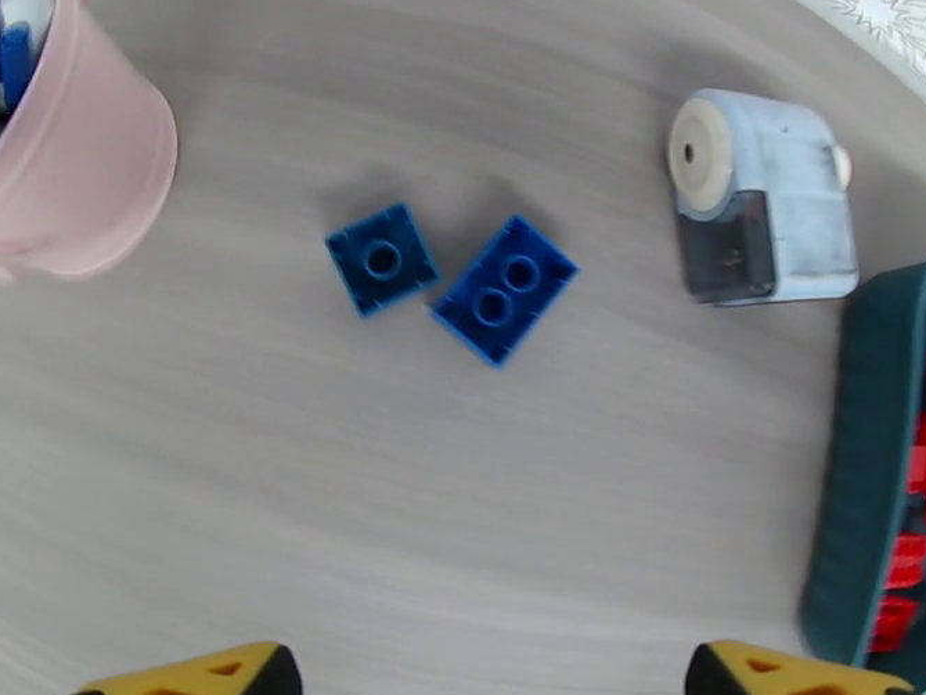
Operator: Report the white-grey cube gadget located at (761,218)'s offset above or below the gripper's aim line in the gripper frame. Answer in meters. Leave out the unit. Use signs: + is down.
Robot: -0.061
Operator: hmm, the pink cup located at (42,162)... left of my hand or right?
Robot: left
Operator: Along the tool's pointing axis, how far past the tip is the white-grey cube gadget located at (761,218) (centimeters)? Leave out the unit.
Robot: 13.6
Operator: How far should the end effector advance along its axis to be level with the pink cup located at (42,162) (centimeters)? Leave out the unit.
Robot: 6.7
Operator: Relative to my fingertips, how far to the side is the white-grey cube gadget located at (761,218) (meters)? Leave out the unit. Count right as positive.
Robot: 0.103
